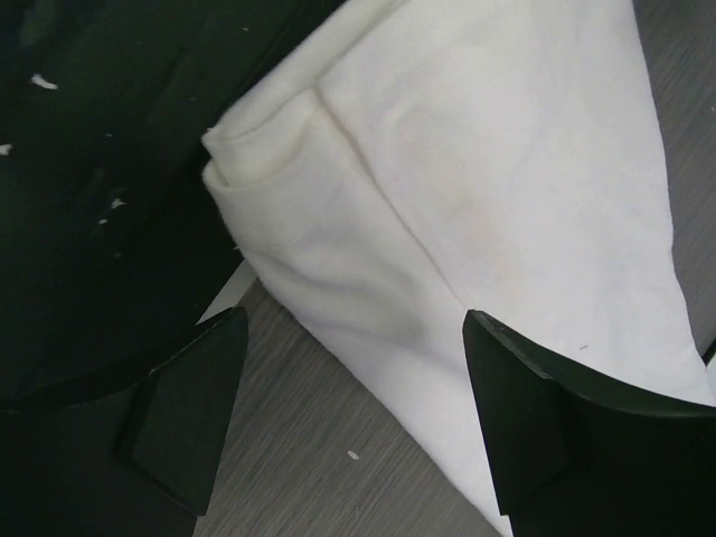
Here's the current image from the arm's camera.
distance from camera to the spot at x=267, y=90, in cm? 12.8 centimeters
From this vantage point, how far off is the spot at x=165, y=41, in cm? 11.3 centimeters
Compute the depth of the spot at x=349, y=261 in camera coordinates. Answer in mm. 155 millimeters
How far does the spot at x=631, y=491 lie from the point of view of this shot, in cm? 6.2 centimeters
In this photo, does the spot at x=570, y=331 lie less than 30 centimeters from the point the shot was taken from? yes
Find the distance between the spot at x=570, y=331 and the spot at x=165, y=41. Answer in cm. 23.3 centimeters
